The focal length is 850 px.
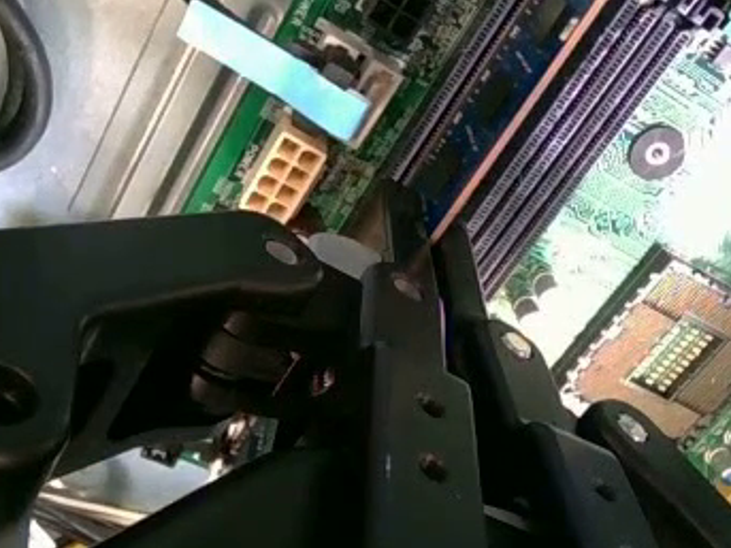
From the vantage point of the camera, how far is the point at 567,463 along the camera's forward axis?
0.308 feet

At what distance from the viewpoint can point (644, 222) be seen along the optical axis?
7.29 inches

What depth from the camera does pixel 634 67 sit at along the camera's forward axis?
0.161 metres

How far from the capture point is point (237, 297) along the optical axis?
0.102m

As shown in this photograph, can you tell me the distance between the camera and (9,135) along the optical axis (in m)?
0.177

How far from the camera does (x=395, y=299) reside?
4.64 inches

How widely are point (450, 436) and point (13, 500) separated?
0.042 m

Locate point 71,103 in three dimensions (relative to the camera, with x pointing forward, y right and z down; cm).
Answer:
(18.2, -6.3, -3.7)

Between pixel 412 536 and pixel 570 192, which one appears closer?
pixel 412 536

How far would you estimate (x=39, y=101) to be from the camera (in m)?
0.173

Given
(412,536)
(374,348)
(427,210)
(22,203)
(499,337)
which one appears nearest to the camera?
(412,536)

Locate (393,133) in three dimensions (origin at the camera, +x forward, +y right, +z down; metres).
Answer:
(0.171, 0.006, -0.029)

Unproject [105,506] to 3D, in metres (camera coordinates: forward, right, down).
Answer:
(0.233, -0.071, 0.064)

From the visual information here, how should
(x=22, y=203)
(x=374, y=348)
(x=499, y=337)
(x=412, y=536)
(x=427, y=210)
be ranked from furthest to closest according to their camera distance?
1. (x=22, y=203)
2. (x=427, y=210)
3. (x=499, y=337)
4. (x=374, y=348)
5. (x=412, y=536)

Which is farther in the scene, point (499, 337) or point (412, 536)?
point (499, 337)

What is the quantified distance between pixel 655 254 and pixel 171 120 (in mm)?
111

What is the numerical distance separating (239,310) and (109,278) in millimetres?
19

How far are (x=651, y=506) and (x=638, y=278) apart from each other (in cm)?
9.8

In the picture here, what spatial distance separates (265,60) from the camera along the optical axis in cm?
14.7

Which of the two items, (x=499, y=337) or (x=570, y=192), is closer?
(x=499, y=337)

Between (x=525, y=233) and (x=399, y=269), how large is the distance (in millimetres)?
59

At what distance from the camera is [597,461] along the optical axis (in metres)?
0.098

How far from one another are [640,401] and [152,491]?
13.2 centimetres
